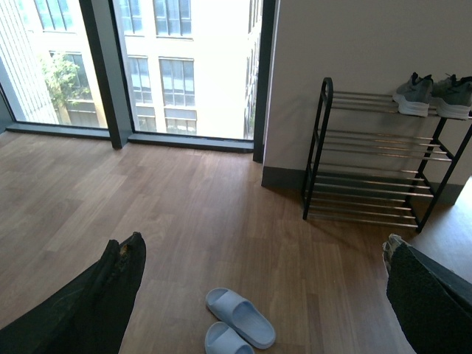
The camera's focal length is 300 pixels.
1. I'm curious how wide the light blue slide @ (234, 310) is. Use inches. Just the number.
3.1
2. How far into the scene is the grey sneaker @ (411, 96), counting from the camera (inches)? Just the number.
35.6
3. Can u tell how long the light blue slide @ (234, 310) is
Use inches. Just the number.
8.4
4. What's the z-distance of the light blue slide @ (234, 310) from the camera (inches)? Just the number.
30.1
